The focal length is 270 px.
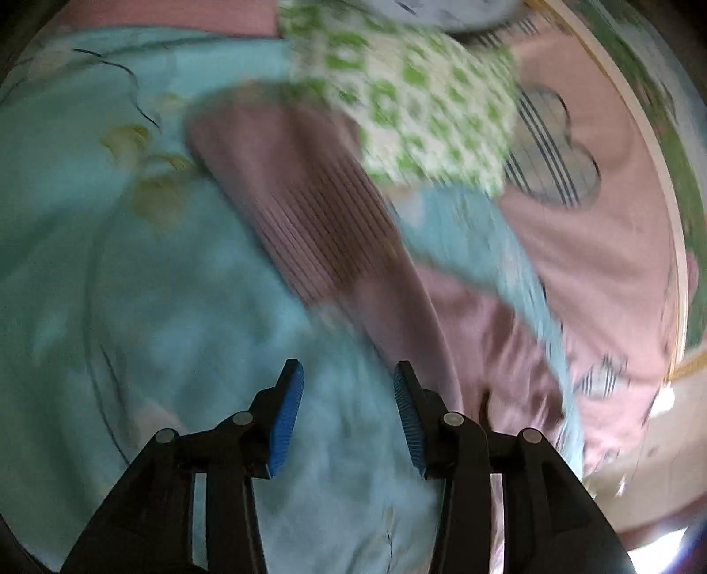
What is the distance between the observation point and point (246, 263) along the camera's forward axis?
0.138m

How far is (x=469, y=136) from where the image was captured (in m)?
0.270

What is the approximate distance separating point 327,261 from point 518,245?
40.5 cm

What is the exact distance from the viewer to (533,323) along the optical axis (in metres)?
0.377

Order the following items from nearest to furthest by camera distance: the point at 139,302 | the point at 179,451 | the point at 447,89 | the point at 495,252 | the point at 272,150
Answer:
the point at 179,451 → the point at 139,302 → the point at 272,150 → the point at 447,89 → the point at 495,252

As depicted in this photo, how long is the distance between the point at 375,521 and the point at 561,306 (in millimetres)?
531

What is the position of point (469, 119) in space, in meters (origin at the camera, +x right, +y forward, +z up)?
(0.147, 0.255, 0.215)

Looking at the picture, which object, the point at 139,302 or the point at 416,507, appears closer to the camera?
the point at 139,302

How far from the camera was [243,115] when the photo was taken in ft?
0.430

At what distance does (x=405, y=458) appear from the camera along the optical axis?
16.5 cm

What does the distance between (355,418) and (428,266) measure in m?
0.160

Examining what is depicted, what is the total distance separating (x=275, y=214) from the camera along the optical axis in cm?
13.9

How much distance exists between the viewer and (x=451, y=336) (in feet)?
0.739

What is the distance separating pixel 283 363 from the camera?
0.442 feet

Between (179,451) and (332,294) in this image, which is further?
(332,294)

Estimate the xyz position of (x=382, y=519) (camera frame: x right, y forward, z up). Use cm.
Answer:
(2.2, 13.4, -14.6)

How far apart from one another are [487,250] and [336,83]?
0.270 m
